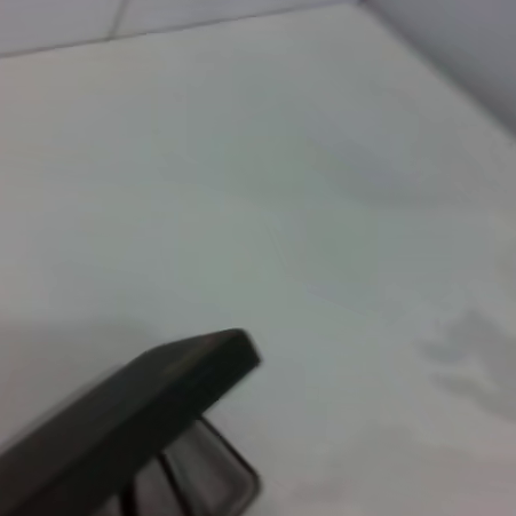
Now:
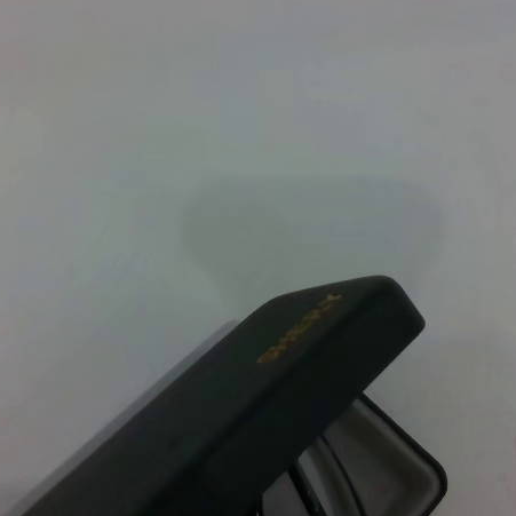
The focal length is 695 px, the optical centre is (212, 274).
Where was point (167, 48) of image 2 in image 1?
[74, 162]
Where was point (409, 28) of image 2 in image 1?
[244, 183]
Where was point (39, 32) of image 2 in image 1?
out of view
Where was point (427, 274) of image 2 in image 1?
hidden
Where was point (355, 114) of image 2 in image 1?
[206, 235]
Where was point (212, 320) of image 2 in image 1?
[100, 363]
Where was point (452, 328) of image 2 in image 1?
[265, 389]
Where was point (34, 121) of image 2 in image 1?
out of view
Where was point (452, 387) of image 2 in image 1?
[264, 428]
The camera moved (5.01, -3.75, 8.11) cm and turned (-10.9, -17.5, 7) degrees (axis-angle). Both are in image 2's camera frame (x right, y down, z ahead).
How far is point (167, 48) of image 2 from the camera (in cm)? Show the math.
Same point in image 1: (74, 162)
Lens distortion: small
Corrected for the turn = (74, 162) rotated by (10.9, 17.5, -7) degrees = (266, 28)
Disparity in x = 266 − 167 = 99 px
Pixels from centre = 266 − 212 = 54 px
Depth = (focal length × move right − pixels from centre × move ahead) / disparity = (695 × 5.01 − 54 × 8.11) / 99 = (3481.95 − 437.94) / 99 = 3044.01 / 99 = 30.7 cm
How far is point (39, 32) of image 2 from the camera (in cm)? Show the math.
Same point in image 1: out of view, so can't triangulate
Estimated depth ≈ 30.2 cm
